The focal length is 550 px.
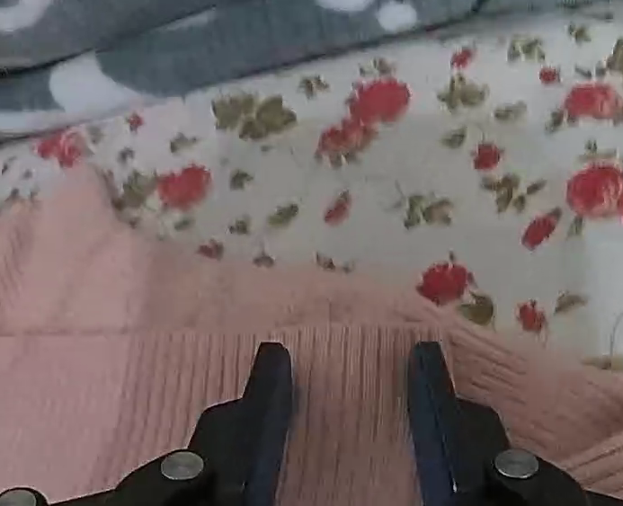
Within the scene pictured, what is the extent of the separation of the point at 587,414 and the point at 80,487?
11.7 cm

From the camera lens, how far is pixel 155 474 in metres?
0.077

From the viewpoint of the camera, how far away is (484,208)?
5.77 inches

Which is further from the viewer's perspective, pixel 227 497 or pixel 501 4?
pixel 501 4

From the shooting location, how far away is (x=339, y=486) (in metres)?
0.103

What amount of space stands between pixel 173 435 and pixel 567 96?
0.152 meters

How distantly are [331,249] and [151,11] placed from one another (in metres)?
0.127

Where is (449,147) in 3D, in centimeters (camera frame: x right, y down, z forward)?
(4.2, -3.2, 16.2)

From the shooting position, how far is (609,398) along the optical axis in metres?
0.098

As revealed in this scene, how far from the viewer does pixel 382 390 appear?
112 mm

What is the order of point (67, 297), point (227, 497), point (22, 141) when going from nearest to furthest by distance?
point (227, 497), point (67, 297), point (22, 141)

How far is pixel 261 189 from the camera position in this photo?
17.8 centimetres

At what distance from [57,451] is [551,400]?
0.393ft

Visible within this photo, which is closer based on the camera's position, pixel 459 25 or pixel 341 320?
pixel 341 320

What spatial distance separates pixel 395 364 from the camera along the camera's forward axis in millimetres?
115

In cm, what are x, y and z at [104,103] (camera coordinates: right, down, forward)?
(-9.0, -6.3, 22.3)

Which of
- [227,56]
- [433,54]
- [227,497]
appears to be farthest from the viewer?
[227,56]

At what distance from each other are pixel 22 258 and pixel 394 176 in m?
0.133

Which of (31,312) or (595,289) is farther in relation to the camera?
(31,312)

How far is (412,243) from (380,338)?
0.124ft

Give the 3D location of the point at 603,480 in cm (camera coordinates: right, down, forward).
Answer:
(5.1, 4.1, 8.2)

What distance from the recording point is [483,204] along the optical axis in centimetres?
14.8

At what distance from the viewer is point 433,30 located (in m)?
0.189
